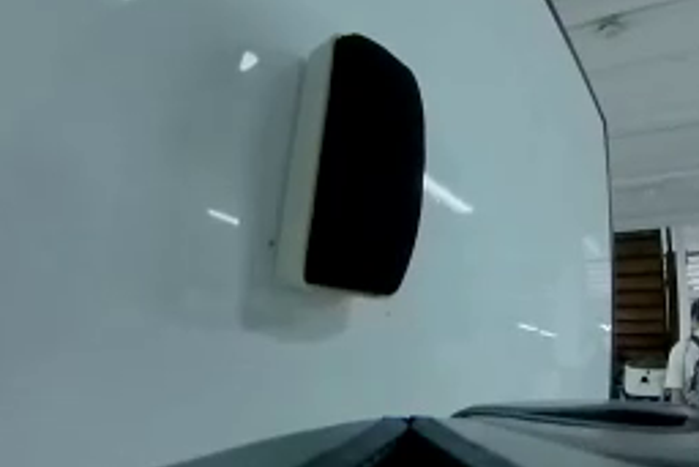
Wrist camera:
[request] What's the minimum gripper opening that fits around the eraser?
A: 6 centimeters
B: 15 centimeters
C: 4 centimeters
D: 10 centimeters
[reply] A
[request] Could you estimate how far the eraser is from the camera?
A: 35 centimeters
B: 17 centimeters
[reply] B
